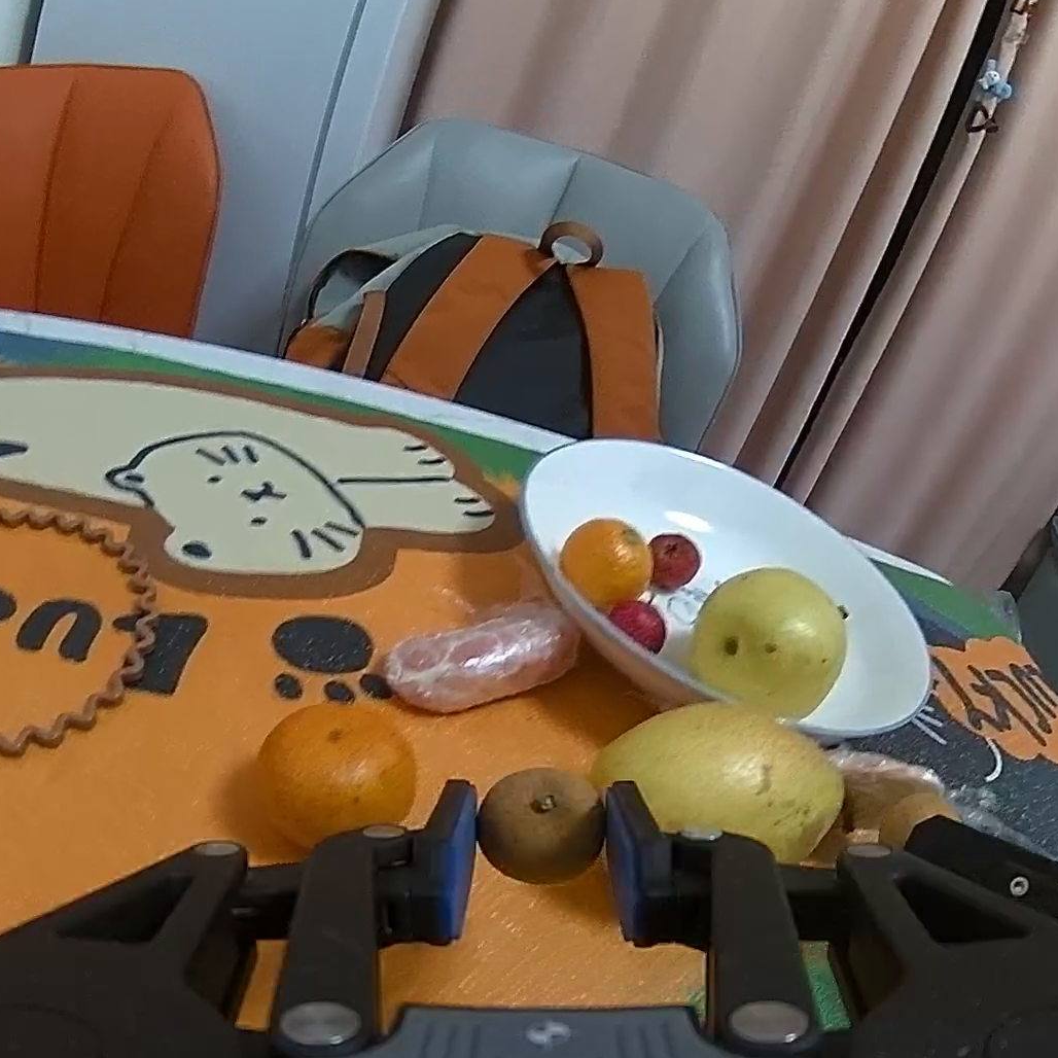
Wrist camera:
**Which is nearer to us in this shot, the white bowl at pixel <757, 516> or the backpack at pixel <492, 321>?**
the white bowl

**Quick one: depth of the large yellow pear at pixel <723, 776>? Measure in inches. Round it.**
about 8 in

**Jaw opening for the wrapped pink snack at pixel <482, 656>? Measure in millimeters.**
about 28 mm

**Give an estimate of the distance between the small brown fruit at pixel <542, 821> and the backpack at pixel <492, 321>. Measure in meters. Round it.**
about 0.62 m

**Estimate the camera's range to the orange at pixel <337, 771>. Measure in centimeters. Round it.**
about 19 cm

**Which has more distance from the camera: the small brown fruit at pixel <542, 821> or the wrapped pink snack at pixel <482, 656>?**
the wrapped pink snack

